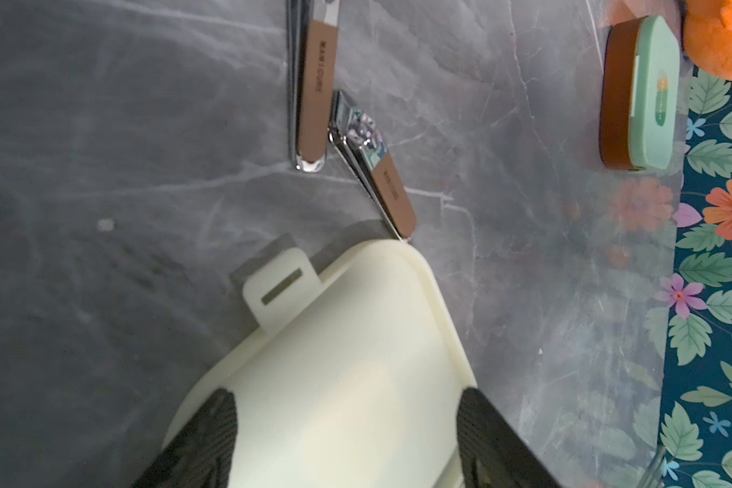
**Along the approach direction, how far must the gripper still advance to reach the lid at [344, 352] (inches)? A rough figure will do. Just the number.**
1

